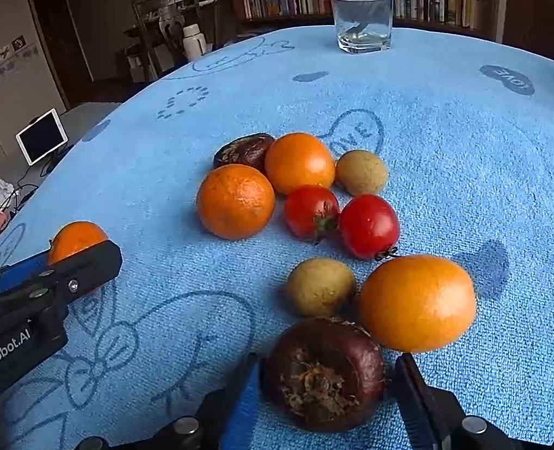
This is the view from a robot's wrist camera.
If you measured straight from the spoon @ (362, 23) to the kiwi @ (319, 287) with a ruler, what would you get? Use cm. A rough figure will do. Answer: 36
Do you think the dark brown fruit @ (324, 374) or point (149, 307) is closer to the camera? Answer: dark brown fruit @ (324, 374)
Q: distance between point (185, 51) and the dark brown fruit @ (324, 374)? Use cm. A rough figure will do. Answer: 197
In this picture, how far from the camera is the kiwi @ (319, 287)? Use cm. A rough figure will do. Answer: 13
